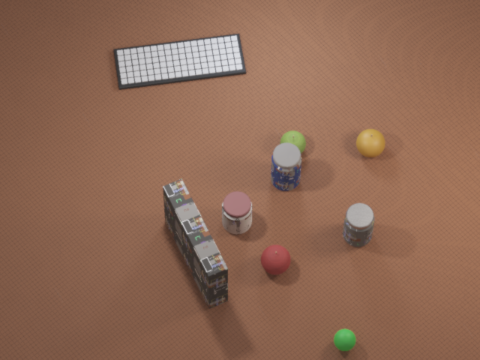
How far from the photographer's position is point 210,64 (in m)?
5.09

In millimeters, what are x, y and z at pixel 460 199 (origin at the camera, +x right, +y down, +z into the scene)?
(594, 54, 4912)

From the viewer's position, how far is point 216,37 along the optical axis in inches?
202.27

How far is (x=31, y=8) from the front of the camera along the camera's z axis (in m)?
5.20

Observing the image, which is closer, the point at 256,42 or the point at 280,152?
the point at 280,152

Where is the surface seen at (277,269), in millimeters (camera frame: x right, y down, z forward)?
(99, 234, 4752)

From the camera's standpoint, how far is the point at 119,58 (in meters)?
5.10

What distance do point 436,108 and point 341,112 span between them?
265 millimetres

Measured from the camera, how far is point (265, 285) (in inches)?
188.49

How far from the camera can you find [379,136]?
492.7 cm

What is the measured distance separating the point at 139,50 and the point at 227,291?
80.5 cm

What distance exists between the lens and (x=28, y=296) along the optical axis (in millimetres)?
4768

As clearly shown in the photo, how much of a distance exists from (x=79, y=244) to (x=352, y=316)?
29.58 inches

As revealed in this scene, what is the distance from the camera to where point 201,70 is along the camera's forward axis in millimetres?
5086

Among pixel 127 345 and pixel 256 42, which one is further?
pixel 256 42

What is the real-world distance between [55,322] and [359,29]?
1.22m
